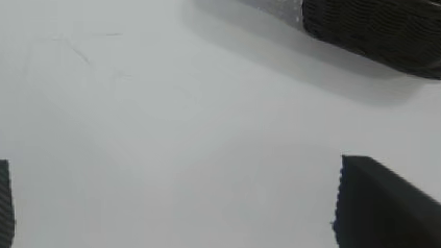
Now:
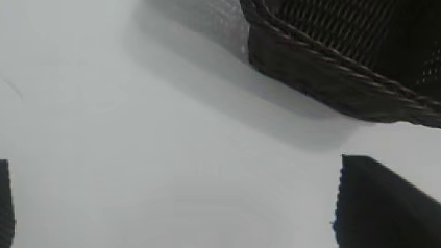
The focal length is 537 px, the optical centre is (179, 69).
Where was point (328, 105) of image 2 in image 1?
[390, 62]
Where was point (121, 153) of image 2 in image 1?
[182, 109]
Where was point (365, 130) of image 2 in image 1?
[430, 88]
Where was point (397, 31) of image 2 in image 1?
out of view
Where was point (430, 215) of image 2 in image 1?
on the gripper
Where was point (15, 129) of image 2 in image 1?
[78, 90]
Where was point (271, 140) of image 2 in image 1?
[333, 94]
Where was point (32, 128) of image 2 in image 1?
[95, 88]
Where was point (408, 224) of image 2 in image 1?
on the gripper
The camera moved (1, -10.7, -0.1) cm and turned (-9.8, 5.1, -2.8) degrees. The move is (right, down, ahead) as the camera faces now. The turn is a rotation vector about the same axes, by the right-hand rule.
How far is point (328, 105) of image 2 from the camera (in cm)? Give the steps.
Same point in image 1: (390, 62)
Lens distortion: small
Corrected for the turn = (390, 62) rotated by (9.8, -5.1, 2.8) degrees = (342, -20)
Shift in y = -20 - 105 = -125 px
Pixels from centre = -20 - 69 = -89 px
Depth = (focal length * move down - pixels from centre * move ahead) / shift = (537 * (-10.7) - (-89) * (-0.1)) / (-125) = (-5745.9 - 8.9) / (-125) = -5754.8 / (-125) = 46.0 cm
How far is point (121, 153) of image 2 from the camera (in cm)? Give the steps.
Same point in image 1: (182, 109)
Lens distortion: small
Corrected for the turn = (182, 109) rotated by (9.8, -5.1, 2.8) degrees = (134, 16)
Shift in y = 16 - 153 = -137 px
Pixels from centre = 16 - 69 = -53 px
Depth = (focal length * move down - pixels from centre * move ahead) / shift = (537 * (-10.7) - (-53) * (-0.1)) / (-137) = (-5745.9 - 5.3) / (-137) = -5751.2 / (-137) = 42.0 cm
